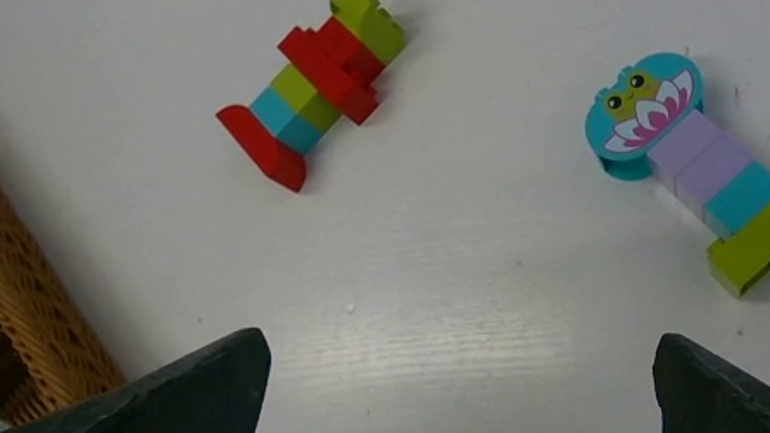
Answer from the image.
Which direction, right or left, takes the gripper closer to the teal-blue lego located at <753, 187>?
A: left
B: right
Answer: B: right
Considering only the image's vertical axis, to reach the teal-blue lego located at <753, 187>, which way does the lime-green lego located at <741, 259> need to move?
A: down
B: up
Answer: B: up
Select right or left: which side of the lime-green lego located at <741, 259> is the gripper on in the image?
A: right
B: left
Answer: B: left
